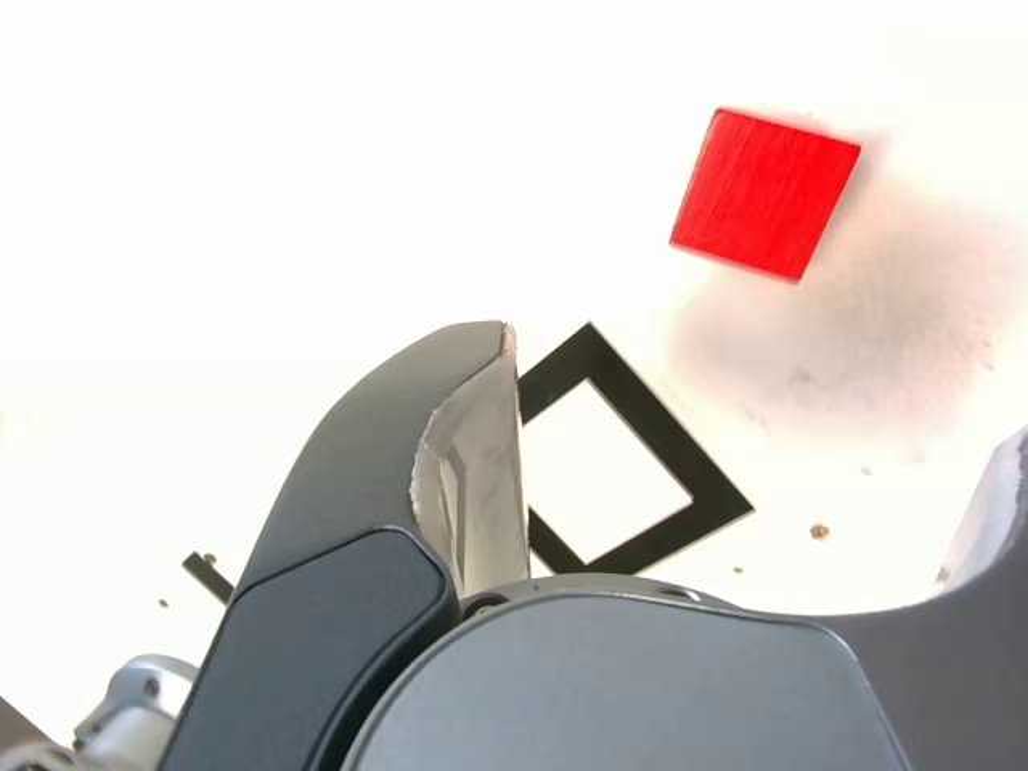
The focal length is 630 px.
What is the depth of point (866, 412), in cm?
23.3
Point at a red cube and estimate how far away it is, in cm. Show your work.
Location: (765, 191)
Opposite edges: (742, 267), (788, 123)
Apparent size = √((788 - 742)² + (267 - 123)²) = 151 px
True size ≈ 4.0 cm
Distance from the camera = focal length · true size / apparent size = 630 · 4.0 / 151 = 16.7 cm
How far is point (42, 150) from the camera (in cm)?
28.1
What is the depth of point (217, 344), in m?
0.299
